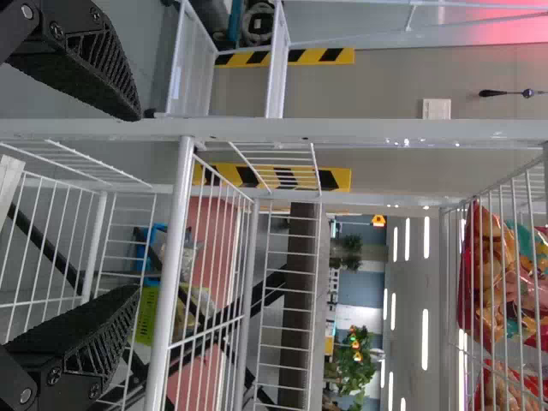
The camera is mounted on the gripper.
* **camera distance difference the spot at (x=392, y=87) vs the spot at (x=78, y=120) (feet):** 4.1
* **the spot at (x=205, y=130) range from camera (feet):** 0.9
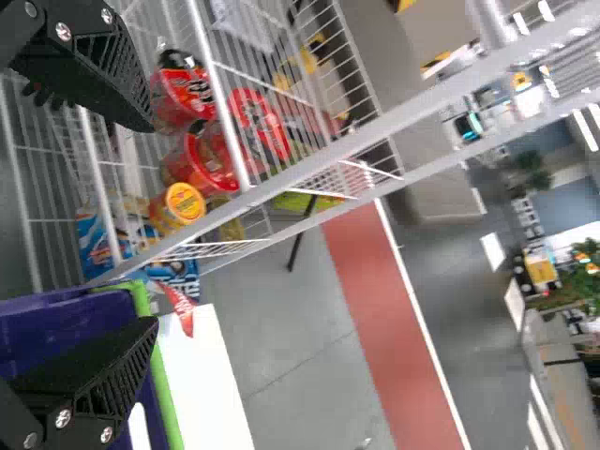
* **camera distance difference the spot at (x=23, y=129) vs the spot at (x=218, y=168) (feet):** 0.7
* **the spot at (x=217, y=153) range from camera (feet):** 1.9
